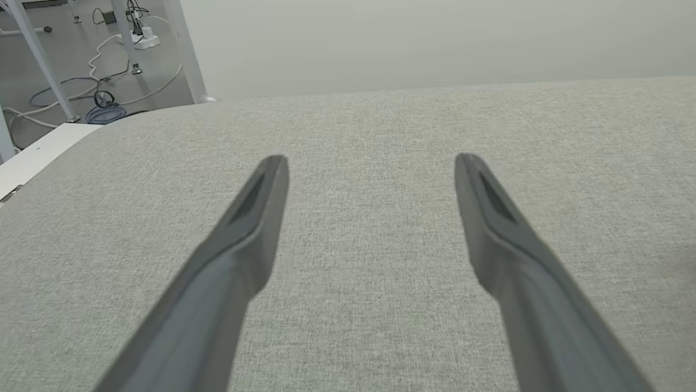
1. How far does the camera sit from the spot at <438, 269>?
around 250 millimeters
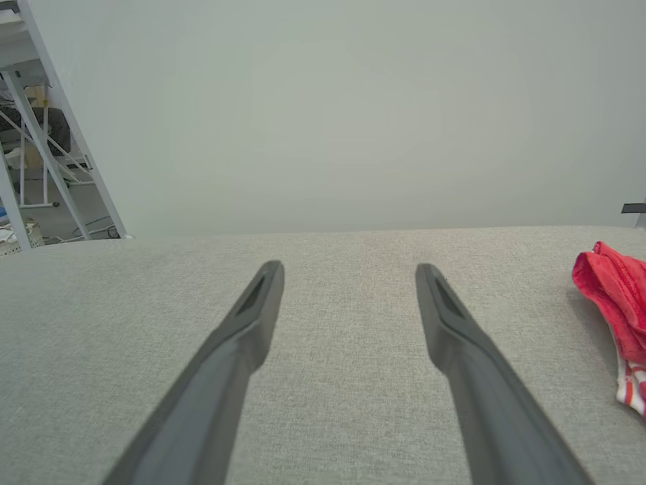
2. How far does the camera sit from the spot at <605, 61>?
around 501 millimeters
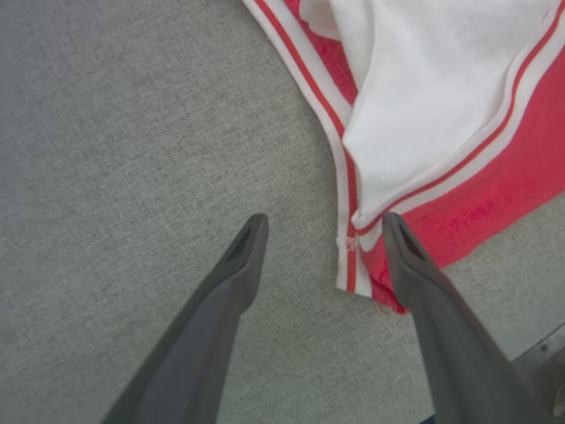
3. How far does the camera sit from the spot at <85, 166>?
around 135 millimeters
